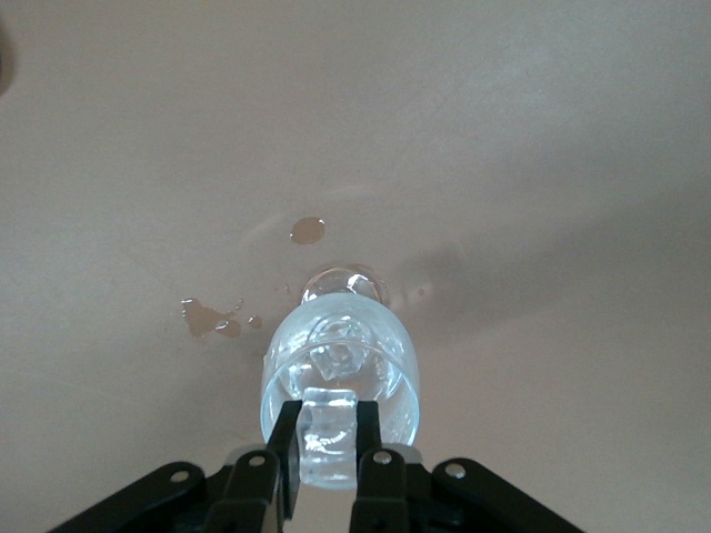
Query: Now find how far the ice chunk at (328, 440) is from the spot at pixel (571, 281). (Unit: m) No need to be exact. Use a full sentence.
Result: The segment joining the spot at pixel (571, 281) and the ice chunk at (328, 440) has a length of 0.30 m.
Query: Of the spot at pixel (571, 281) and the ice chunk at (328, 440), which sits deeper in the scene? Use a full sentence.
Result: Between the spot at pixel (571, 281) and the ice chunk at (328, 440), the more distant from the lens is the spot at pixel (571, 281).
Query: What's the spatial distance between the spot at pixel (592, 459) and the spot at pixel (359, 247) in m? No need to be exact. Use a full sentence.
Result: From the spot at pixel (592, 459) to the spot at pixel (359, 247) it is 0.29 m.
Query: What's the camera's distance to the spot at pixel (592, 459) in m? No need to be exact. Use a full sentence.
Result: The spot at pixel (592, 459) is at a depth of 0.39 m.
